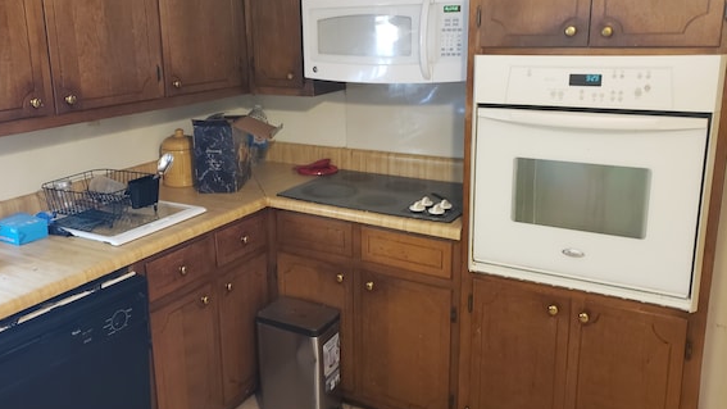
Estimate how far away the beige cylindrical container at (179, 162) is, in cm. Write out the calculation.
Endpoints: (177, 128), (179, 188)
Physical size ≈ 26.4 cm
Apparent size = sqrt((179 - 177)^2 + (188 - 128)^2) = 60 px
Focal length ≈ 630 px
Distance from the camera = focal length * physical size / apparent size = 630 * 26.4 / 60 = 277.2 cm
